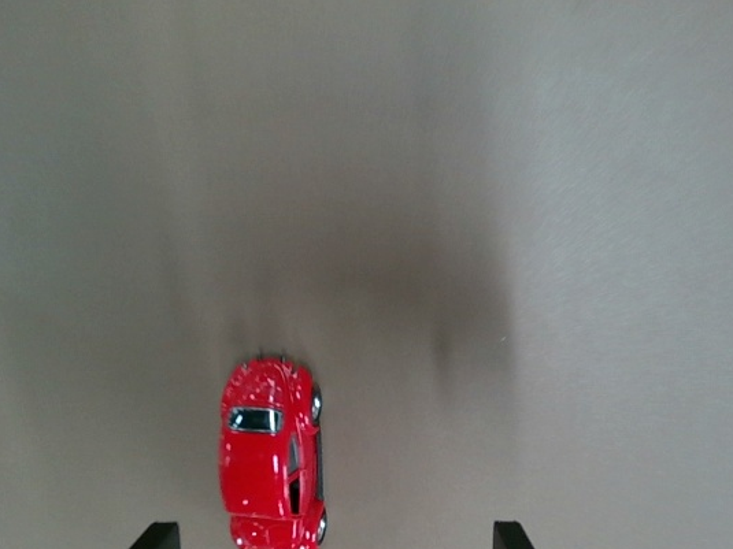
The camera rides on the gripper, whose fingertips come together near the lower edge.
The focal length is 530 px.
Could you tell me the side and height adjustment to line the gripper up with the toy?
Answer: left: 1.0 inches / up: 0.3 inches
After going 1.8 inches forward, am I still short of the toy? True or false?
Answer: false
